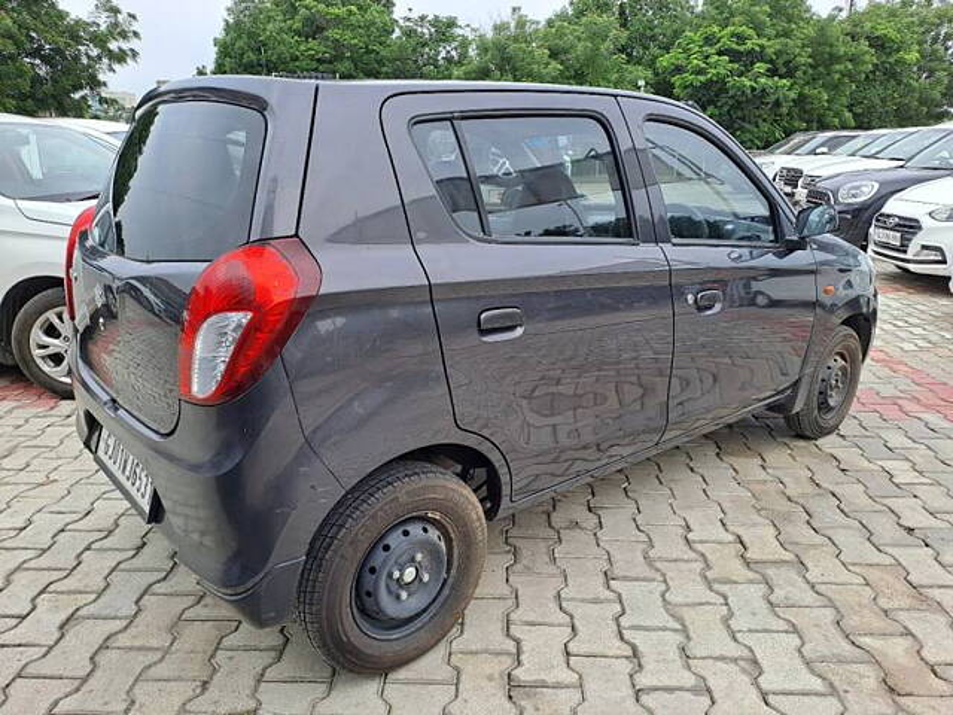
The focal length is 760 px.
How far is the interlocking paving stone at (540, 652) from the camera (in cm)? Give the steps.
Endpoints: (510, 675), (577, 675)
Physical size ≈ 20.9 cm
Apparent size = 577 − 510 = 67 px
Distance from the camera = focal length × physical size / apparent size = 760 × 20.9 / 67 = 237.1 cm
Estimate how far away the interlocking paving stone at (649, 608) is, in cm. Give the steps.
Endpoints: (611, 581), (680, 627)
Physical size ≈ 28.9 cm
Apparent size = √((680 − 611)² + (627 − 581)²) = 83 px
Distance from the camera = focal length × physical size / apparent size = 760 × 28.9 / 83 = 264.6 cm
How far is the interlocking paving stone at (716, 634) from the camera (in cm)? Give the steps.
Endpoints: (675, 608), (748, 654)
Physical size ≈ 28.3 cm
Apparent size = √((748 − 675)² + (654 − 608)²) = 86 px
Distance from the camera = focal length × physical size / apparent size = 760 × 28.3 / 86 = 250.1 cm
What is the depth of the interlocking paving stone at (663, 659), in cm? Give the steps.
Endpoints: (624, 632), (701, 685)
Physical size ≈ 28.9 cm
Apparent size = √((701 − 624)² + (685 − 632)²) = 93 px
Distance from the camera = focal length × physical size / apparent size = 760 × 28.9 / 93 = 236.2 cm
